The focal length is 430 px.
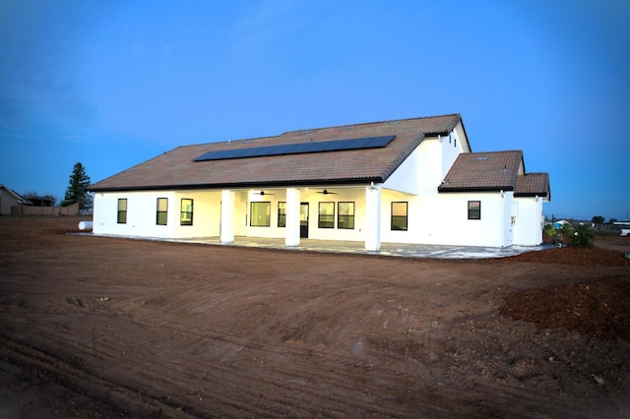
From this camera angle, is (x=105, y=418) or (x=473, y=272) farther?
(x=473, y=272)

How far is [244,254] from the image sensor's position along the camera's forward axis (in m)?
15.8

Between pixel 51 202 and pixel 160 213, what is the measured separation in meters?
66.7

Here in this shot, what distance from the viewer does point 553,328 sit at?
5891 mm

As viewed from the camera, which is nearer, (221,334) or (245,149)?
(221,334)

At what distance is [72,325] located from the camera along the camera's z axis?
621 centimetres

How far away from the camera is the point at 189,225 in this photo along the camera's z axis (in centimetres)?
2317

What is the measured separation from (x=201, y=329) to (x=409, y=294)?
4113 millimetres

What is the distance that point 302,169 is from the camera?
1919 centimetres

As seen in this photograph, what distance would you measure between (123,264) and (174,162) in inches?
617

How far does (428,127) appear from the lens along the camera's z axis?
72.9 ft

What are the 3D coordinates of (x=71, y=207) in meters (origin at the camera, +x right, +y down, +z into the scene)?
(-31.36, -0.32, 55.44)

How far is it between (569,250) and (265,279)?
40.8 feet

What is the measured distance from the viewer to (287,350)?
5.37 m

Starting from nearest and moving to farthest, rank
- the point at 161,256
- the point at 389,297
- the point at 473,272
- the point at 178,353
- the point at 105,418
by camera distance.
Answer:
the point at 105,418, the point at 178,353, the point at 389,297, the point at 473,272, the point at 161,256

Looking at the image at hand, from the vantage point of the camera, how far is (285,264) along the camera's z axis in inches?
508

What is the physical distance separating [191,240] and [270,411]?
18846 millimetres

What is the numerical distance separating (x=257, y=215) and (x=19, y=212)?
1661 inches

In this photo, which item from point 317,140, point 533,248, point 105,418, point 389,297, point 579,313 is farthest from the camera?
point 317,140

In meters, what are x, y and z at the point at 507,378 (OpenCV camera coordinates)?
(2.00, 1.75, 4.48)

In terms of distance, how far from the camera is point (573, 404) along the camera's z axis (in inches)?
151

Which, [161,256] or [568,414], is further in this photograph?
[161,256]

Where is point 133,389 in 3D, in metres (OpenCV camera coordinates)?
(-1.74, 1.73, 4.12)
